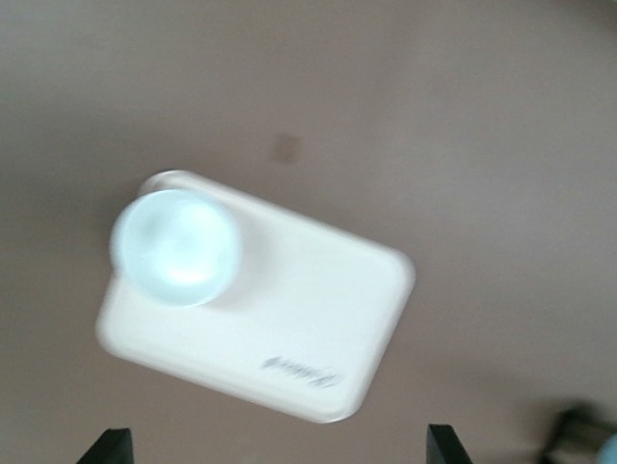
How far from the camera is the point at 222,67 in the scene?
52.2cm

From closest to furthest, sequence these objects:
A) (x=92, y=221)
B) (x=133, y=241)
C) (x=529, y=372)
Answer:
(x=133, y=241), (x=92, y=221), (x=529, y=372)

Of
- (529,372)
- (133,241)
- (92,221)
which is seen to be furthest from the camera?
(529,372)

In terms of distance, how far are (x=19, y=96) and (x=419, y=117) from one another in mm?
420

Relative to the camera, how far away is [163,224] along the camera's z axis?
0.525m

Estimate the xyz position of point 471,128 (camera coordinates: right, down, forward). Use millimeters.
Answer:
(178, -112, 542)

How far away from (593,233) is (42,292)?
631mm

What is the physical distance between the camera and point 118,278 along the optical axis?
55.3 centimetres

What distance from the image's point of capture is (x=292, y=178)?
0.544m

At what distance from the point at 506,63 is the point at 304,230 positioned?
0.282 meters

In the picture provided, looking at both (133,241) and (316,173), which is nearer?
(133,241)

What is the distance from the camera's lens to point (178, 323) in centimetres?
56.5

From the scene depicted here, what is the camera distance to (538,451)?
2.014 feet

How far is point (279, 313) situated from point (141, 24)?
13.31 inches

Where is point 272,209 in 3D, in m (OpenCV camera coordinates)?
(-0.040, -0.024, 0.547)

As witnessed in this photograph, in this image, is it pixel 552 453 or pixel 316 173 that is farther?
pixel 552 453

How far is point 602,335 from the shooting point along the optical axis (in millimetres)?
590

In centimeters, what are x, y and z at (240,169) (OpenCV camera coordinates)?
(-7.4, -6.7, 54.0)

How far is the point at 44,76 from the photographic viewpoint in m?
0.516

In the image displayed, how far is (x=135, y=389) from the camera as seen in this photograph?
577 millimetres

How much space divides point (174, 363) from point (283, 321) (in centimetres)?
13.6

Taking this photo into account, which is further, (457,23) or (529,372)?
(529,372)

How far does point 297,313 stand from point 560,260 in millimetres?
312
